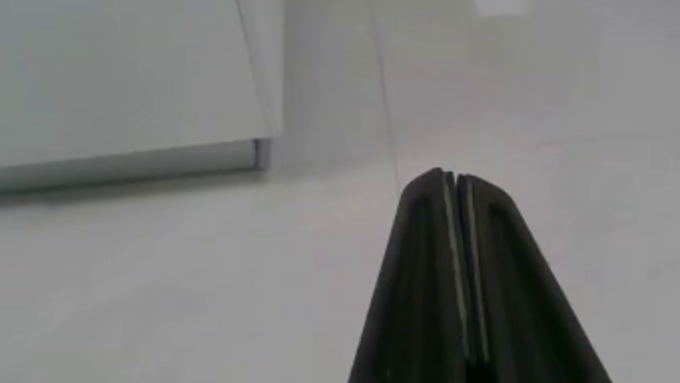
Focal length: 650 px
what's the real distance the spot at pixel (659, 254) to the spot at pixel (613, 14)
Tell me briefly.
~588 millimeters

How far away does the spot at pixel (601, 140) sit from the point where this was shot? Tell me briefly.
About 1041 millimeters from the camera.

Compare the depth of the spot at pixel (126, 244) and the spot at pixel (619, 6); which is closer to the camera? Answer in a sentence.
I'd say the spot at pixel (126, 244).

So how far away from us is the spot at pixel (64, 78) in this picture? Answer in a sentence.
It's 847 millimeters away.

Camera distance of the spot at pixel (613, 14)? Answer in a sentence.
I'd estimate 1267 millimeters.

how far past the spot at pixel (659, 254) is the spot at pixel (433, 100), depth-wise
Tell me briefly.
Roughly 244 millimeters farther from the camera.

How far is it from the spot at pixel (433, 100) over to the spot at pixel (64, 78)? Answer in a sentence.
They're about 574 millimeters apart.

